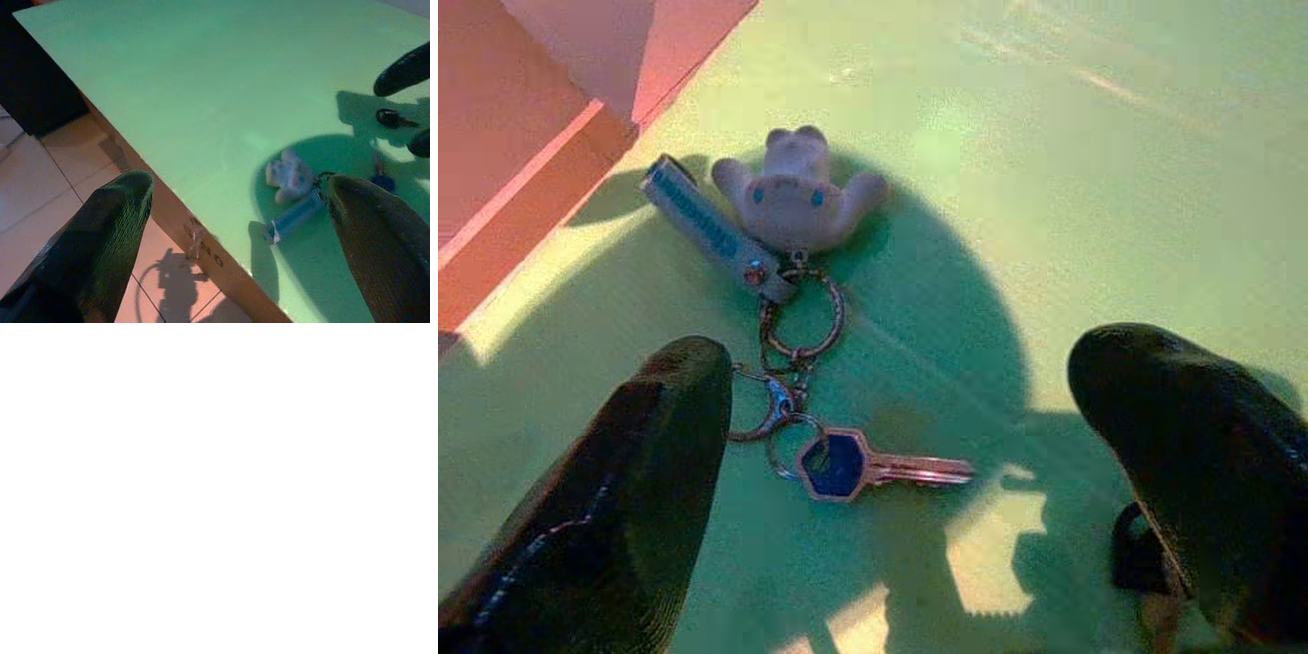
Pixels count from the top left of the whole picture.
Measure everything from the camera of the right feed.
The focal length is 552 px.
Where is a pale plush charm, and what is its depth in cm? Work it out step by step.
Location: (795, 191)
Endpoints: (764, 154), (849, 238)
Span in the image = sqrt((849 - 764)^2 + (238 - 154)^2) = 120 px
Physical span: about 3.5 cm
Distance from the camera = focal length * physical span / span in the image = 552 * 3.5 / 120 = 16.1 cm
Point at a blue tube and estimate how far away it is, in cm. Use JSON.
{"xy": [704, 225], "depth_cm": 16.3}
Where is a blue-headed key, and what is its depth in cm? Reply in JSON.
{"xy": [870, 467], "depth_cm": 14.3}
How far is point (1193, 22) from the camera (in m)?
0.179
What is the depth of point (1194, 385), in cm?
7.2
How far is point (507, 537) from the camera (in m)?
0.056
